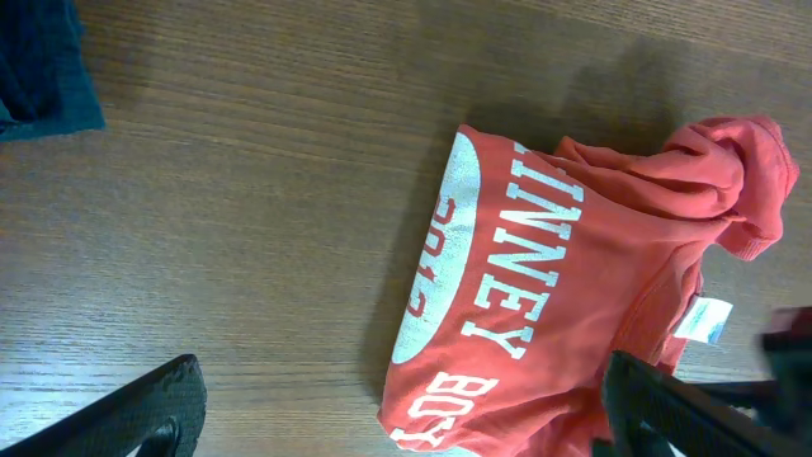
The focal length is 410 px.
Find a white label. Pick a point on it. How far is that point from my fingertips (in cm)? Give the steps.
Where the fingertips would meet: at (403, 375), depth ≈ 9.5 cm
White label: at (704, 321), depth ≈ 29.6 cm
Ahead = object depth - fingertip depth = 29.6 - 9.5 = 20.1 cm
Right of the fingertips ≈ 21.6 cm
Down from the fingertips ≈ 3.3 cm
Distance = √(ahead² + right² + down²) = √(20.1² + 21.6² + 3.3²) = 29.7 cm
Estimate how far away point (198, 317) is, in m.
0.260
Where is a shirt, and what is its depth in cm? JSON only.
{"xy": [546, 292], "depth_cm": 24.0}
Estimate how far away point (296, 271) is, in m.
0.263
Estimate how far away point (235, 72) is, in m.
0.226
